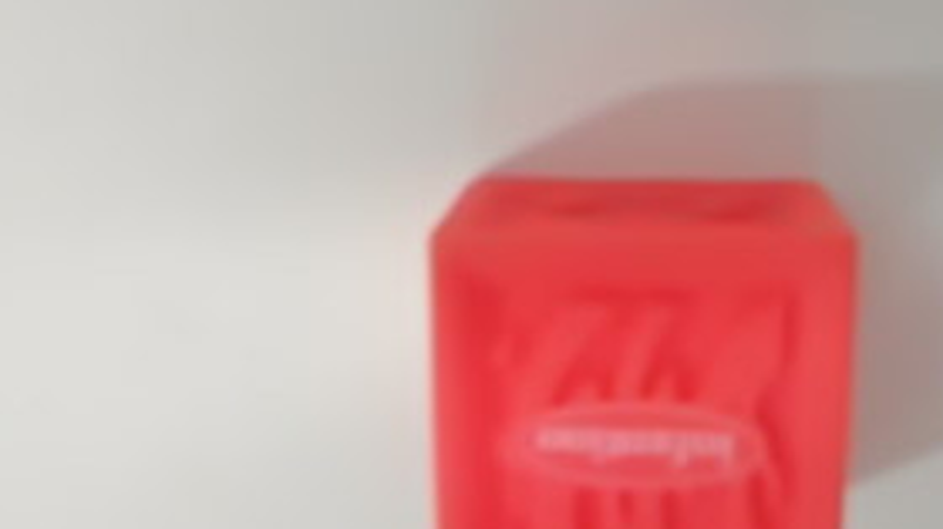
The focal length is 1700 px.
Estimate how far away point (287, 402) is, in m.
0.273
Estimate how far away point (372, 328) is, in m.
0.270
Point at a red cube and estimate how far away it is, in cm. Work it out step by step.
Position in the image: (641, 335)
Endpoints: (439, 400), (850, 400)
Size in the image = 850 - 439 = 411 px
Actual size ~ 5.3 cm
Depth = focal length * actual size / size in the image = 1700 * 5.3 / 411 = 21.9 cm
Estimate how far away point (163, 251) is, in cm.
26.6
